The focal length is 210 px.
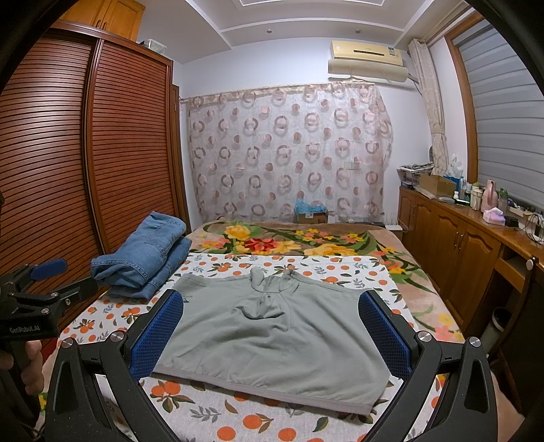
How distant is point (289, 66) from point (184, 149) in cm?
152.3

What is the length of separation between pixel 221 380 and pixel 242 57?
8.866 feet

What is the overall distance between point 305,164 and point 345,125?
23.36 inches

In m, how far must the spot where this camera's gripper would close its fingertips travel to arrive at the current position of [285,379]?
0.11

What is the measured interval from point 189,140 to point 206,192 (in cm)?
66.9

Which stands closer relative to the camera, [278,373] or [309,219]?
[278,373]

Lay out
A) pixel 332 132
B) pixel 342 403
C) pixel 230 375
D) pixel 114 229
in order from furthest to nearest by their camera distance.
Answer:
1. pixel 332 132
2. pixel 114 229
3. pixel 230 375
4. pixel 342 403

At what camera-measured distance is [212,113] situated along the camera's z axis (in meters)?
2.07

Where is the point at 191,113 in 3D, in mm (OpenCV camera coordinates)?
(-911, -1398, 2117)

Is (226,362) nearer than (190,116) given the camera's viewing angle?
Yes

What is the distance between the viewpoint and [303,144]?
1975mm

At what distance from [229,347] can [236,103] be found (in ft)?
7.72

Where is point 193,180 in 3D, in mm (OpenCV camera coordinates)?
(-884, -613, 2350)

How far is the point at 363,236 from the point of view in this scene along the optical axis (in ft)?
4.21

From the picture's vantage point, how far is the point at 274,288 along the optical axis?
32.4cm

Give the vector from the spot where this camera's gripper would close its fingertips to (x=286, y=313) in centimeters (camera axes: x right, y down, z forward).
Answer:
(2.2, 7.0, 13.5)

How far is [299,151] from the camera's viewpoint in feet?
6.57

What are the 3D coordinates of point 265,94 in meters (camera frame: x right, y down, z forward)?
(-0.037, -1.445, 1.893)

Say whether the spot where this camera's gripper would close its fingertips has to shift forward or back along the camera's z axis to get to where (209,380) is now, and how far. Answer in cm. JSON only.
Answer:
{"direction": "forward", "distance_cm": 3.6}

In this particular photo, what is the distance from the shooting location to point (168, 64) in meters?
1.11

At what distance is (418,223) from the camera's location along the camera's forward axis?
1.52 m

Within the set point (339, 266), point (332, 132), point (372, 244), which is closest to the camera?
point (339, 266)

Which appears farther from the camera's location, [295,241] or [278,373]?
[295,241]

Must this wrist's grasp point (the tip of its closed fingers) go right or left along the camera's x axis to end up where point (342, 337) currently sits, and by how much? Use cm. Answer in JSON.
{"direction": "right", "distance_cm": 8.3}

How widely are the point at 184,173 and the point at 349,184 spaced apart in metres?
1.85

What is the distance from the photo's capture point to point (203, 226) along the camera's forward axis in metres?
1.50

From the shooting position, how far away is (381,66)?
138.8 cm
